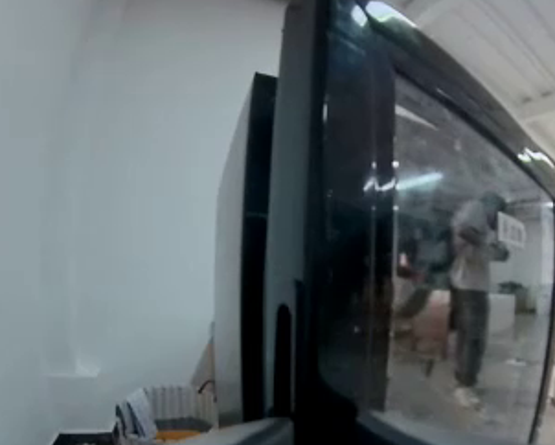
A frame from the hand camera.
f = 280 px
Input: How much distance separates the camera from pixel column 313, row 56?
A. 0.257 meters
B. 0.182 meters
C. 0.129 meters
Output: C
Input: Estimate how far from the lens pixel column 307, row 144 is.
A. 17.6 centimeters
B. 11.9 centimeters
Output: B
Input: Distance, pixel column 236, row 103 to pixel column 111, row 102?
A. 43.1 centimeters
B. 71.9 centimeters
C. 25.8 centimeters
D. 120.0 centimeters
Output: B
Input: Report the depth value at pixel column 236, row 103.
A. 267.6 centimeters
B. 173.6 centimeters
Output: B
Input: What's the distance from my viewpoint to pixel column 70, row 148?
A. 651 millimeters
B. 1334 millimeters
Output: B
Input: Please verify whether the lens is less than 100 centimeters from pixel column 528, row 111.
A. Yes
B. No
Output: B
